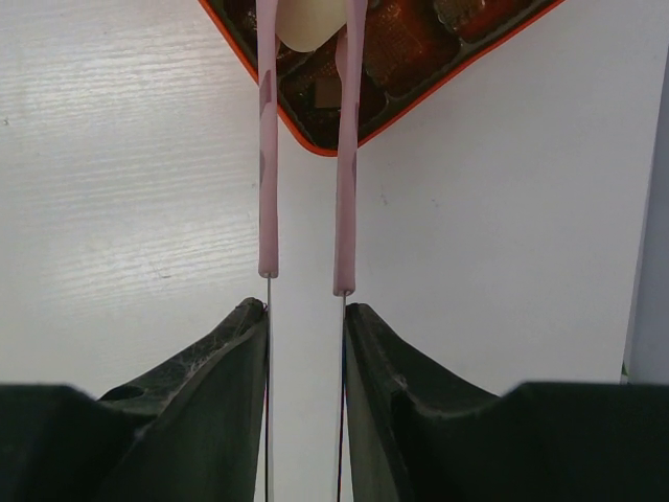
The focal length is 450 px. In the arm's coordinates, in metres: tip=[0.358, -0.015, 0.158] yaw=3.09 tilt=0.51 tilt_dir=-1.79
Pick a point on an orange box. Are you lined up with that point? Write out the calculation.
Orange box: pixel (416, 94)
Spot straight below the gripper: (287, 193)
Offset right in the picture: about 0.061 m
Offset up in the picture: about 0.063 m
Picture right, in the arm's axes = (cos(yaw), sin(yaw)) = (cos(3.09), sin(3.09)) = (-0.999, 0.052)
Picture up, in the arm's axes = (-sin(yaw), cos(yaw)) = (-0.052, -0.999)
Move = offset right * picture right + offset up * picture up = 0.061 * (-0.999, 0.052) + 0.063 * (-0.052, -0.999) = (-0.064, -0.060) m
Target = tip + move = (0.358, -0.015) + (-0.064, -0.060) = (0.294, -0.075) m
Length of the move = sqrt((-0.064)^2 + (-0.060)^2) = 0.088 m
Lined up (within 0.02 m)? 0.088 >= 0.02, so no
